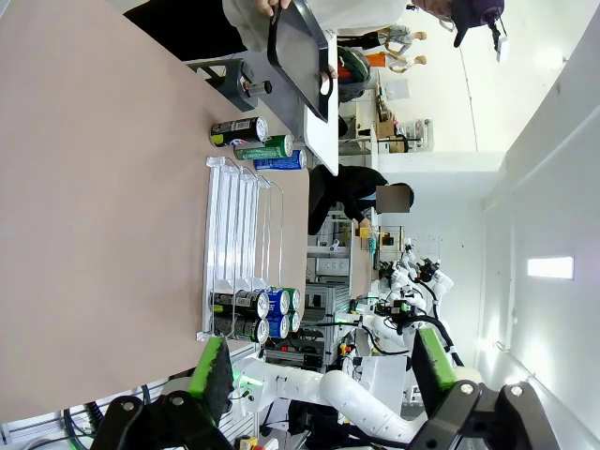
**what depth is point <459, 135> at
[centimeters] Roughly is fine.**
approximately 473 cm

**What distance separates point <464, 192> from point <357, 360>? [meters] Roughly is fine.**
approximately 3.02 m

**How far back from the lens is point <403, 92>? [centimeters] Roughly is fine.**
approximately 503 cm

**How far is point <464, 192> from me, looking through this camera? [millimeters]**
approximately 4483 mm

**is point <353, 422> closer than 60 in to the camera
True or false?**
true

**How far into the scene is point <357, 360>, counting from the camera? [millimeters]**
approximately 2814 mm

